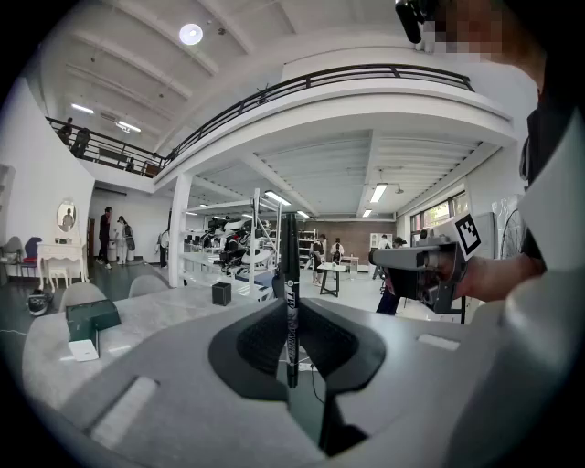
Prompt: Now determine: the spot at x=272, y=186 or the spot at x=228, y=164, which is farther from the camera?
Response: the spot at x=272, y=186

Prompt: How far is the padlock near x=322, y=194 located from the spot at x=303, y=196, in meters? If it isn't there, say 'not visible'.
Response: not visible

Prompt: Need to know if the spot at x=352, y=174 is further from the camera than the black marker near x=290, y=275. (Y/N)
If it isn't there, say 'not visible'.
Response: Y

Prompt: Camera distance of the spot at x=313, y=169, in meters?
Response: 2.84 metres

